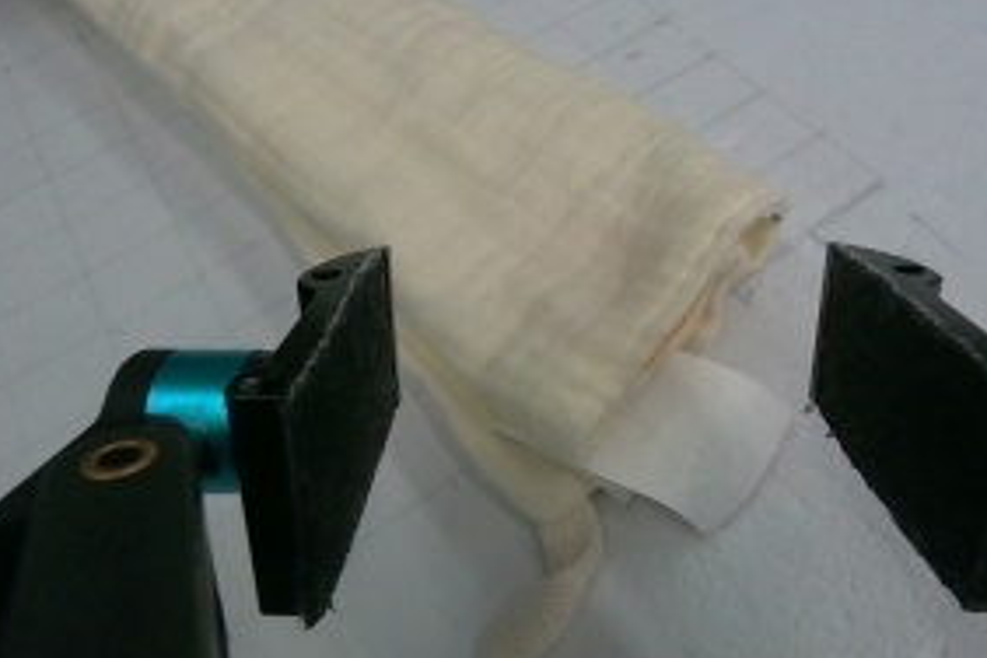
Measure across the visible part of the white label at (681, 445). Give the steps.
Physical size ≈ 3.0 cm
Edge pixels: (655, 498), (722, 364)
Size in the image = √((722 − 655)² + (498 − 364)²) = 150 px
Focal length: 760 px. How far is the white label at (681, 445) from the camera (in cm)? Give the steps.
Distance from the camera = focal length × physical size ÷ size in the image = 760 × 3.0 ÷ 150 = 15.2 cm
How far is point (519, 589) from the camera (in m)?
0.134
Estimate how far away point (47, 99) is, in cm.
22.6
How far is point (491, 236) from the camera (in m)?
0.142
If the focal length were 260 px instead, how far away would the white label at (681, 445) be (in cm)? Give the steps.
Distance from the camera = focal length × physical size ÷ size in the image = 260 × 3.0 ÷ 150 = 5.2 cm
